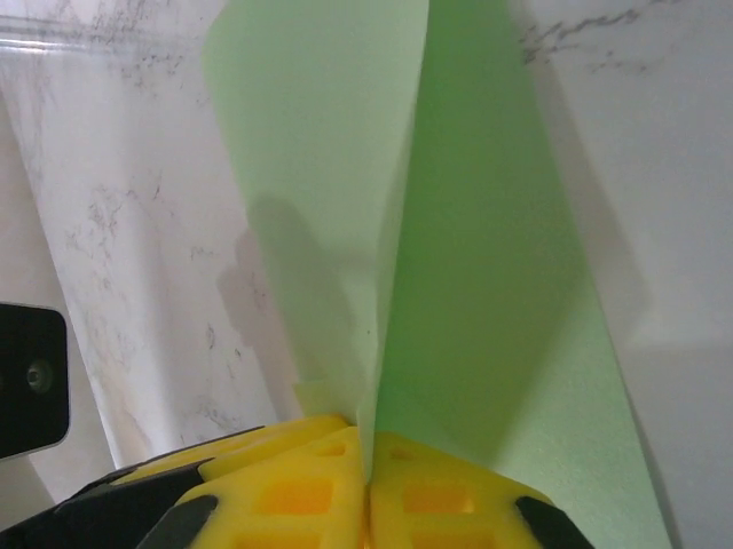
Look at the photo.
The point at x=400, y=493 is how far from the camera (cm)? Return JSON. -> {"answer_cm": 6.6}
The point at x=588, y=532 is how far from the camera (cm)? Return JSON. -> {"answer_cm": 7.9}
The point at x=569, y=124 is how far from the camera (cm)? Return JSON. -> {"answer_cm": 6.5}
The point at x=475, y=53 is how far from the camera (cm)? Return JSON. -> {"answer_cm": 7.3}
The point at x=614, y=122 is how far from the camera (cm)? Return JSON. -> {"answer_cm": 6.1}
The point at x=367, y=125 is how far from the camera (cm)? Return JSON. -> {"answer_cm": 9.6}
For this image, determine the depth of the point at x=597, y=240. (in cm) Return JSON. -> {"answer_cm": 6.6}
